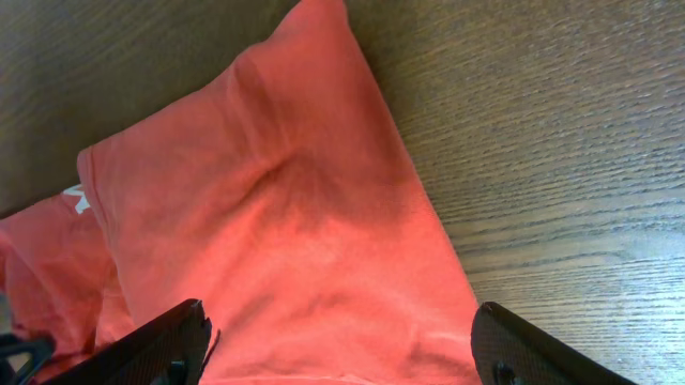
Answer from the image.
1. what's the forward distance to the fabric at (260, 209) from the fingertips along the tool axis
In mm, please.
Close to 102mm.
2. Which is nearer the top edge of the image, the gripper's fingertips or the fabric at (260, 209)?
The fabric at (260, 209) is nearer the top of the image than the gripper's fingertips.
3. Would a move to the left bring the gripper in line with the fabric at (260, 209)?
yes
